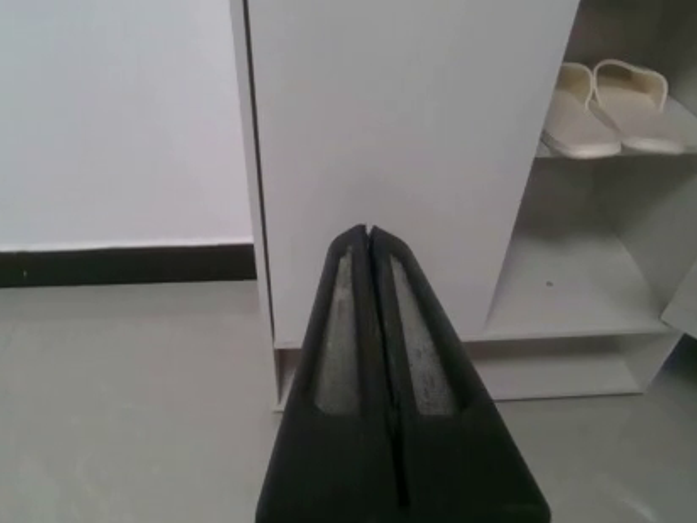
What's the z-distance of the spot at (70, 400) from the camera? Reply in plain English.
From the lens, the spot at (70, 400) is about 57.3 cm away.
What depth does the camera see the spot at (134, 63) at? Reply in plain English.
Looking through the camera, the spot at (134, 63) is about 52.4 cm away.
How far is the spot at (410, 68) from where the picture was taken? Reply in plain English.
The distance between the lens and the spot at (410, 68) is 33.8 cm.
i need the depth for the spot at (447, 36)
Reply in plain English.
Along the camera's viewing axis, the spot at (447, 36) is 32.8 cm out.
What's the depth to the spot at (491, 322)? Reply in plain English.
The camera sees the spot at (491, 322) at a depth of 53.2 cm.
